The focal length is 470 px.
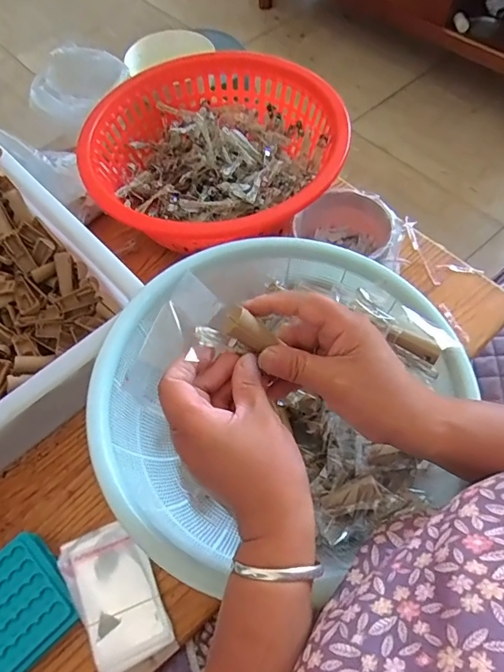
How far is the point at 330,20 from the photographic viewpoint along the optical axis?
1683 mm

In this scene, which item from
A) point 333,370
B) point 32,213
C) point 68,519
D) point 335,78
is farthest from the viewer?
point 335,78

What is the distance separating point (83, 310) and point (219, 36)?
1.115 m

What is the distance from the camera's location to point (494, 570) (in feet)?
0.707

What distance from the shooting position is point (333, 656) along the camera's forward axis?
21.8 centimetres

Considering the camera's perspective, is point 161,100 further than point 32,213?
Yes

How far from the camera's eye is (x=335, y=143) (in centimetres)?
57.2

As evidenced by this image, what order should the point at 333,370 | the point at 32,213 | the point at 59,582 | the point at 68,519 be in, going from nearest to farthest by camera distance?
1. the point at 333,370
2. the point at 59,582
3. the point at 68,519
4. the point at 32,213

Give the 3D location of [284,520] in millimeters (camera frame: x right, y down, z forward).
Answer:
(19, 108, 278)

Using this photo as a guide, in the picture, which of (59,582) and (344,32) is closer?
(59,582)

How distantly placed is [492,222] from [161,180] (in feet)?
3.509

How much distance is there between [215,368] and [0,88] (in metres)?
1.766

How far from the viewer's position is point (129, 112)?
0.651m

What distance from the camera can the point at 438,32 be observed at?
4.729 ft

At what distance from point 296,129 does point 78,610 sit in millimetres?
625

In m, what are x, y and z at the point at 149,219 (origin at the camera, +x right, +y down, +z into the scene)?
(-0.112, -0.127, 0.517)

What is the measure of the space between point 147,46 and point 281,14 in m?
1.364

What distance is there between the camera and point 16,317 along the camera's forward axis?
51.6cm

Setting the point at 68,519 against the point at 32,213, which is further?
the point at 32,213

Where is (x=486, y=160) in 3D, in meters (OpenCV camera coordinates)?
(0.710, -0.533, 1.440)

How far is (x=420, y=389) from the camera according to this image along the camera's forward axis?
32.6 centimetres

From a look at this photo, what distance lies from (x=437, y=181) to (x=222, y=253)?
3.792ft

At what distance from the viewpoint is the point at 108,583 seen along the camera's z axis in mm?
433
